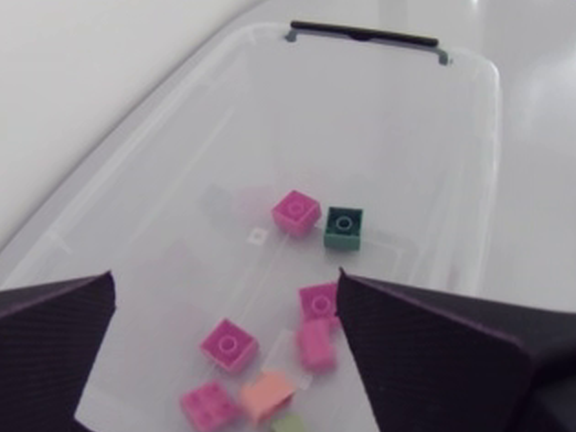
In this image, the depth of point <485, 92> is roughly 0.215m.
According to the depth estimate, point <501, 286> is 0.324m from the camera.
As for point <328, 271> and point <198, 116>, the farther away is point <328, 271>.
